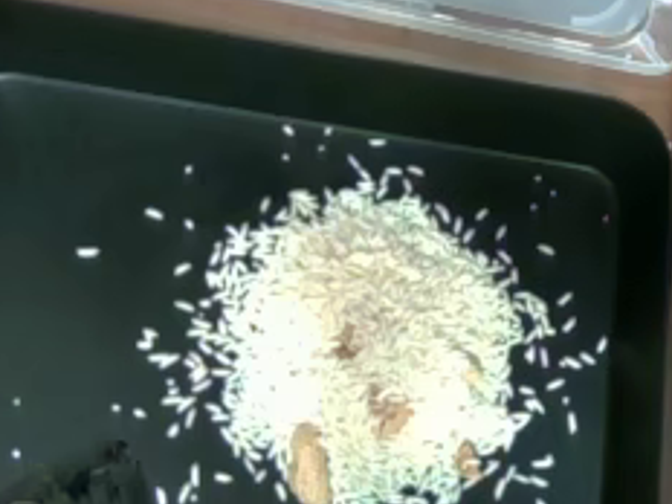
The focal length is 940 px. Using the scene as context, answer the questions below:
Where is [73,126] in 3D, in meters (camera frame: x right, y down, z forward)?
(-0.093, -0.048, 0.375)

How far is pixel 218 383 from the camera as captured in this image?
339 millimetres

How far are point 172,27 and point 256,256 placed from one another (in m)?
0.09

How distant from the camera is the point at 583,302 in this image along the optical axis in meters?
0.34

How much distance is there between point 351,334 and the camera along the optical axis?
337 millimetres

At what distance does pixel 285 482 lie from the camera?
328 mm

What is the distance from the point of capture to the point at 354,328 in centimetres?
33.7

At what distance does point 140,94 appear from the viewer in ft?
1.24

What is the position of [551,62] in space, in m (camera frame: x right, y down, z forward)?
(0.090, -0.079, 0.383)

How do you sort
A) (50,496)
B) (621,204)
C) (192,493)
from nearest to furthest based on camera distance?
(50,496) < (192,493) < (621,204)

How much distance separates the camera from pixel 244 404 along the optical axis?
336 mm

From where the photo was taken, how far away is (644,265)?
1.108 ft

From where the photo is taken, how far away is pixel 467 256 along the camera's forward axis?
1.154 feet

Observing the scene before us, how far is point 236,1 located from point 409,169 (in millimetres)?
102

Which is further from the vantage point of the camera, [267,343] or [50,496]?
[267,343]

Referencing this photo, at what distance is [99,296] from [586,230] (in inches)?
6.88

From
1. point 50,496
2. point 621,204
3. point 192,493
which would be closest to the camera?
point 50,496

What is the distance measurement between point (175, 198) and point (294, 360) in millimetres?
76

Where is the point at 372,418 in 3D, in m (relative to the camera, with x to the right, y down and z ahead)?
(0.014, 0.055, 0.330)

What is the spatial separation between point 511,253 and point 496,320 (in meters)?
0.03

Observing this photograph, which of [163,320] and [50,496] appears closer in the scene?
[50,496]

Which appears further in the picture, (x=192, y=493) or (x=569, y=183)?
(x=569, y=183)

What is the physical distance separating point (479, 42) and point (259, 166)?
0.340 feet
